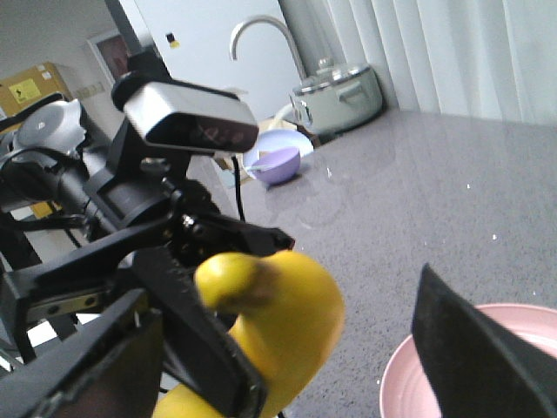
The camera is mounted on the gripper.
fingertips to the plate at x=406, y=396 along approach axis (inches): 7.8
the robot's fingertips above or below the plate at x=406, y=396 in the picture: above
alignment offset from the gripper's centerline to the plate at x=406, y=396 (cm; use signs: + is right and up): [11.1, -22.6]
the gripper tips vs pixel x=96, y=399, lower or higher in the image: higher
